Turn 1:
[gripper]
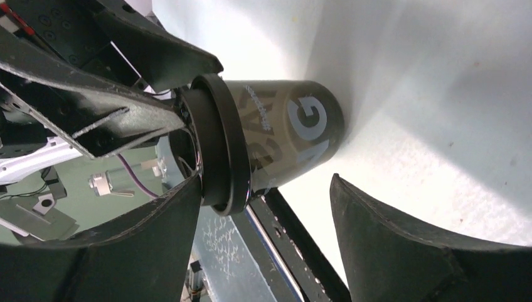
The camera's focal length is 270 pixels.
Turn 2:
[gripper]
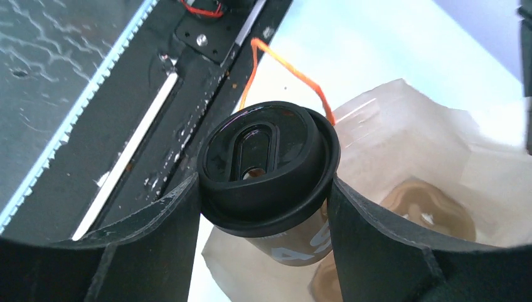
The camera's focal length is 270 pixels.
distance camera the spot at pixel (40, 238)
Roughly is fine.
0.28 metres.

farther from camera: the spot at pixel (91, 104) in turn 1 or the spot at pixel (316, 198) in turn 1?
The spot at pixel (316, 198) in turn 1.

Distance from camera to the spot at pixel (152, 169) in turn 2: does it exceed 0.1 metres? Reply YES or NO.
YES.

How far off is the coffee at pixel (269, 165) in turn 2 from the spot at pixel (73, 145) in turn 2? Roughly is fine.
0.28 metres.

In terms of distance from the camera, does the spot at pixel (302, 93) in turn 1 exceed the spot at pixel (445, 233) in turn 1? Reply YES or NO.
YES.

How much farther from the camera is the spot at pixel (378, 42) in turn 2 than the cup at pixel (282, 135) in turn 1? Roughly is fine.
0.31 metres.

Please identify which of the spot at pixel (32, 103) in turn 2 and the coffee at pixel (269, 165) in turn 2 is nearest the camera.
The coffee at pixel (269, 165) in turn 2.

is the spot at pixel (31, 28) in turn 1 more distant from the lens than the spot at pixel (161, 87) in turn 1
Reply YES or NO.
NO.

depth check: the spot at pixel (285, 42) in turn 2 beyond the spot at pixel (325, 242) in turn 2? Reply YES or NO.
YES.

